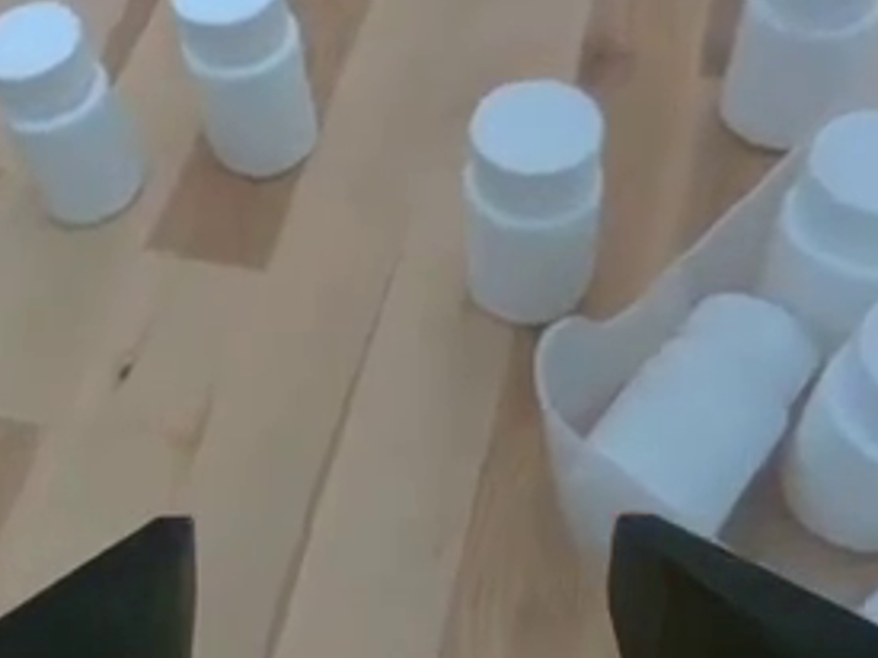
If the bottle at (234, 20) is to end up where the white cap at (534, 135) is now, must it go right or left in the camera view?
Right.

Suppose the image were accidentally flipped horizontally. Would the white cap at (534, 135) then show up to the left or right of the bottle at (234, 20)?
Left.

